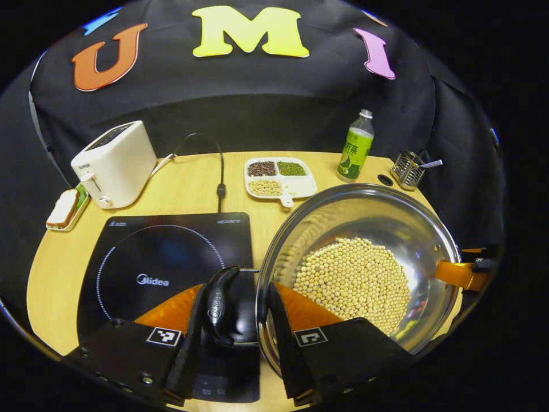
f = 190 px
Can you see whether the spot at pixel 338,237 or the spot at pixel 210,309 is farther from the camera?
Of the spot at pixel 338,237 and the spot at pixel 210,309, the one with the larger depth is the spot at pixel 338,237.
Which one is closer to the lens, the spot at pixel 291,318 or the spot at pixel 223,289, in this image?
In the comparison between the spot at pixel 291,318 and the spot at pixel 223,289, the closer to the camera is the spot at pixel 291,318.
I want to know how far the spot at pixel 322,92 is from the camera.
Relative to the camera, the spot at pixel 322,92 sits at a depth of 46.2 cm.
